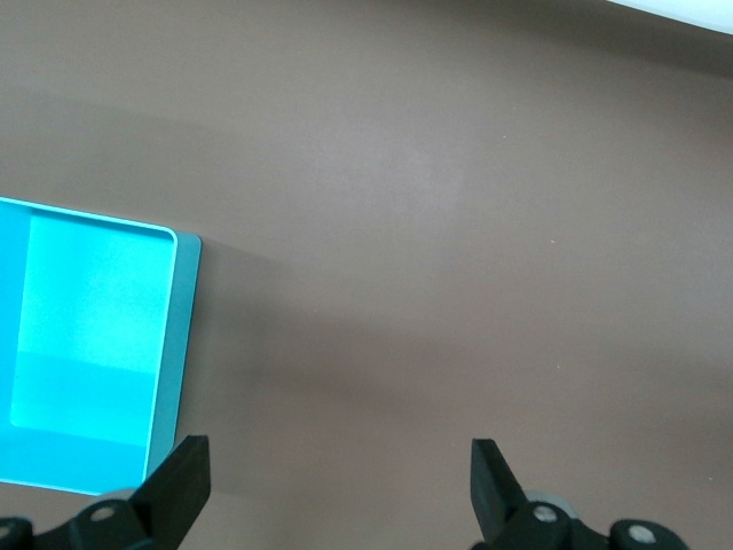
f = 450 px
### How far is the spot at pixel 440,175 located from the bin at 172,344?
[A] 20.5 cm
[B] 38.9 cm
[B] 38.9 cm

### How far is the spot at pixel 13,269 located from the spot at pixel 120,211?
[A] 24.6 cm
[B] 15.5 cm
[B] 15.5 cm

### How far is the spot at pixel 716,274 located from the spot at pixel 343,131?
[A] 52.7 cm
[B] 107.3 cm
[A] 52.7 cm

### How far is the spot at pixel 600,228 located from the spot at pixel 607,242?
2.1 cm

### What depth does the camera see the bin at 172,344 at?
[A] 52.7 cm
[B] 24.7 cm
[A] 52.7 cm

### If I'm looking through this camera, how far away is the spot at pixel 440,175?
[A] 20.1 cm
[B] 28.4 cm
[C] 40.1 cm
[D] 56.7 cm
[D] 56.7 cm

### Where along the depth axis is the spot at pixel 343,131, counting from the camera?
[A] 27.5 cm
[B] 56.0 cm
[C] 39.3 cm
[B] 56.0 cm

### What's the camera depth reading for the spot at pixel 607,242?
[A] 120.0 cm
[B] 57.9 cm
[B] 57.9 cm

